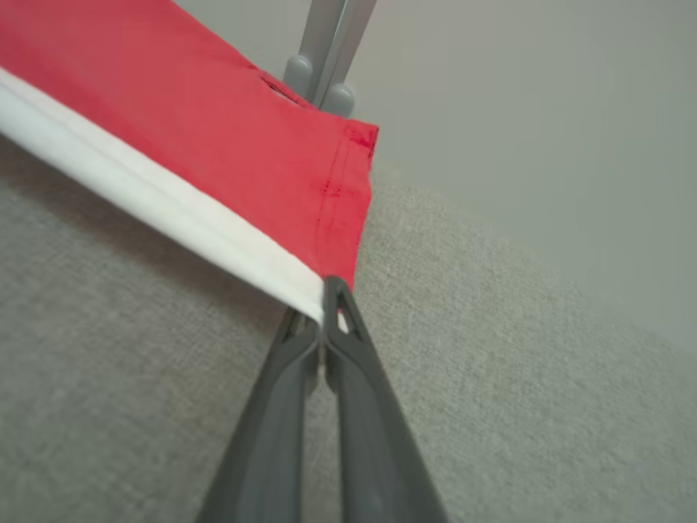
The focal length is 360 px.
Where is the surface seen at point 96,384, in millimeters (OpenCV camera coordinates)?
(-66, 33, 86)

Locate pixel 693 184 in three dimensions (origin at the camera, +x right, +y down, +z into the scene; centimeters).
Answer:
(37.8, -8.4, 41.9)

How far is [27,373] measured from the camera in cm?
8.1

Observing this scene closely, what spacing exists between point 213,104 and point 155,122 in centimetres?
3.2

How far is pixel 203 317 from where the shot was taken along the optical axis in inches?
4.26

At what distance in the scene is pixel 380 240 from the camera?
0.541 ft

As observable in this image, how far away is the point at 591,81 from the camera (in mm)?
372

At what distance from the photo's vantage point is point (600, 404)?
168 millimetres

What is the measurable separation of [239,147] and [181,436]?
0.377ft

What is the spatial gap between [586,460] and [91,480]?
0.552 feet

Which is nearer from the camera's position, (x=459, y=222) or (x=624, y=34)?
(x=459, y=222)

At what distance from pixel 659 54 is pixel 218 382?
0.47 m

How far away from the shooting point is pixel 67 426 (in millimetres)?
79

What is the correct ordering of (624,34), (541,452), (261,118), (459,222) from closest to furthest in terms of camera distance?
1. (541,452)
2. (261,118)
3. (459,222)
4. (624,34)

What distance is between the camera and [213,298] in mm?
113

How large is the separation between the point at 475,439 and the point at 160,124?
0.17 metres

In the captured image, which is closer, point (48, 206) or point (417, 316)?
point (48, 206)

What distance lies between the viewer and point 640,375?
0.640ft

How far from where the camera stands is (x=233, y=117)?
0.16m

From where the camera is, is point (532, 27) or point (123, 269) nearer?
point (123, 269)

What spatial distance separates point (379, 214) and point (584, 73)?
33.0cm

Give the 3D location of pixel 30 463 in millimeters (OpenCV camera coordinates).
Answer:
(-73, 47, 73)

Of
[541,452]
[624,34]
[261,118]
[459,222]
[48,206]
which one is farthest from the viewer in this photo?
[624,34]
